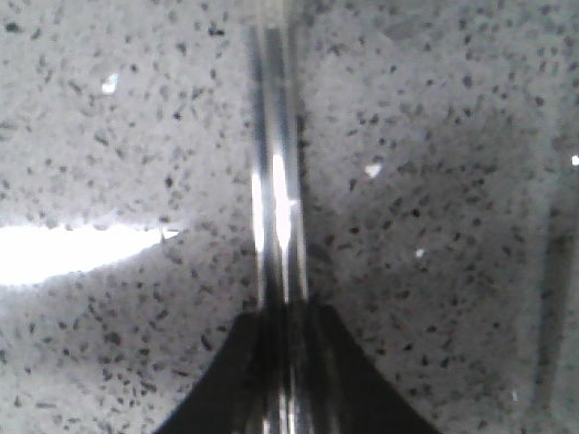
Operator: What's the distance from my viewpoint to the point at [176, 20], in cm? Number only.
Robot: 10.9
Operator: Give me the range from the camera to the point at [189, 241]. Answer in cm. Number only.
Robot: 11.9
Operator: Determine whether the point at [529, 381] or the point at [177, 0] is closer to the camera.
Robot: point at [177, 0]
